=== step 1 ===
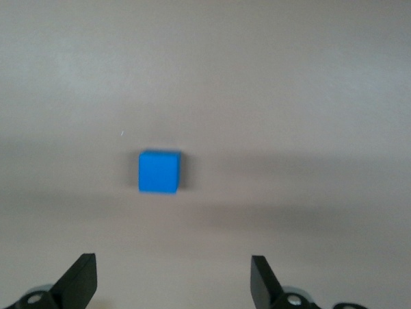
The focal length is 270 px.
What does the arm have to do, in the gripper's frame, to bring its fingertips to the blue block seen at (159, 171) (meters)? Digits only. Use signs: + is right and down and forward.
(-0.031, -0.032, 0.175)
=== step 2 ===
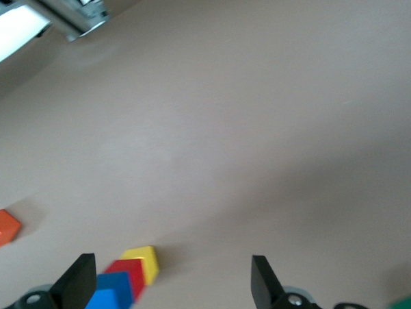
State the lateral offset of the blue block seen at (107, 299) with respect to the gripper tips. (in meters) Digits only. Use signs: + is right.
-0.096
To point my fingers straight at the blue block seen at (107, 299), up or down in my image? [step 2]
down
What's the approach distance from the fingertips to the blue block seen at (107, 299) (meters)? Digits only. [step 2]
0.155
